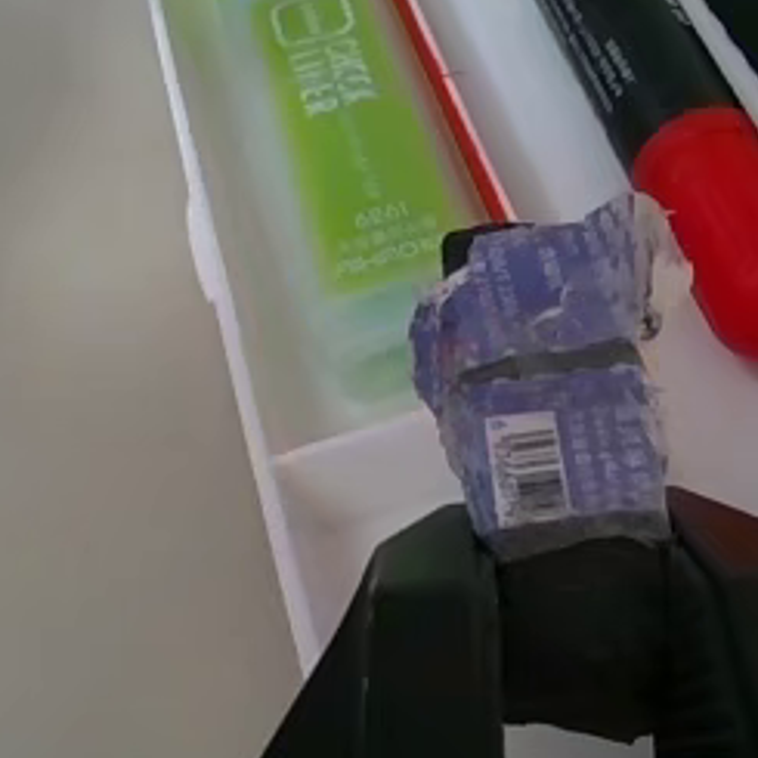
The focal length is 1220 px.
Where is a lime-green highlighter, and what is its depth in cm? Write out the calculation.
Pixel: (351, 159)
Edge pixels: (245, 146), (426, 83)
Apparent size = sqrt((426 - 245)**2 + (146 - 83)**2) = 192 px
True size ~ 2.6 cm
Distance from the camera = focal length * true size / apparent size = 1220 * 2.6 / 192 = 16.5 cm
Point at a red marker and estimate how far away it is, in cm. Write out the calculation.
Pixel: (688, 143)
Edge pixels: (591, 102), (699, 40)
Apparent size = sqrt((699 - 591)**2 + (102 - 40)**2) = 125 px
True size ~ 1.6 cm
Distance from the camera = focal length * true size / apparent size = 1220 * 1.6 / 125 = 15.6 cm
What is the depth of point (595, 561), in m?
0.086
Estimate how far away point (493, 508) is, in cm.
8.7
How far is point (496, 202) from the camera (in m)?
0.156
